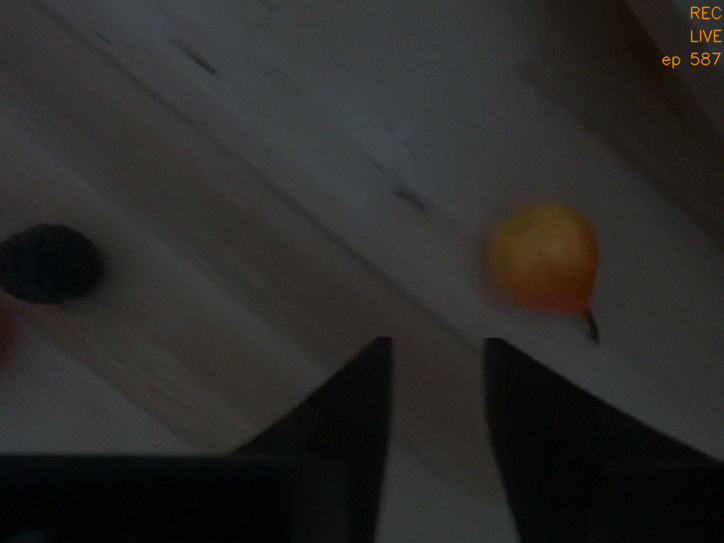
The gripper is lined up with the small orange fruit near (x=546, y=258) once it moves 3.0 centimetres right and 1.4 centimetres up.
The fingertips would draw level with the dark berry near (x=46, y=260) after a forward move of 2.7 centimetres.
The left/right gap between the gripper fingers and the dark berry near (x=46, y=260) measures 10.3 centimetres left.
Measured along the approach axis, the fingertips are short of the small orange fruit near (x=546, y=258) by 2.7 centimetres.
